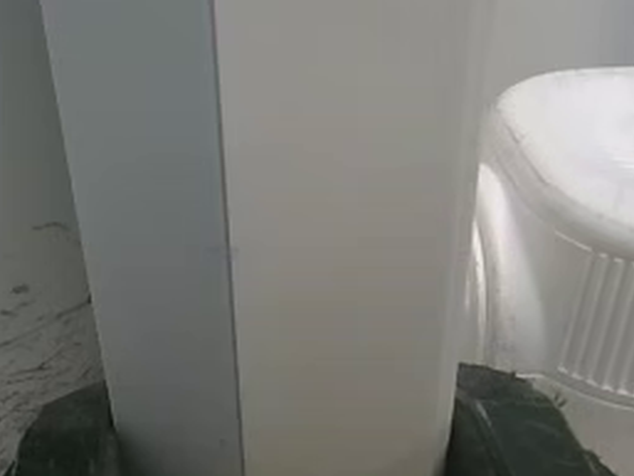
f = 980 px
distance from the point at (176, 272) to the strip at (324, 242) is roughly 11 millimeters
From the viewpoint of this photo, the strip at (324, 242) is 68 millimeters away.
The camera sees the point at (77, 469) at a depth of 74 millimeters.
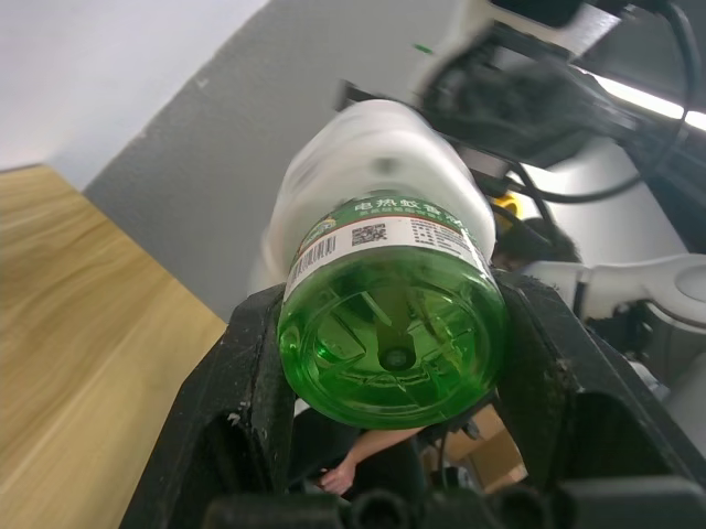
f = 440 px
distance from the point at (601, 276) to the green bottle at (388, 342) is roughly 257 millimeters
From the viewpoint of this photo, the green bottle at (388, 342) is 80 millimeters away.
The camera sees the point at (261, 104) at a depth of 619 millimeters.
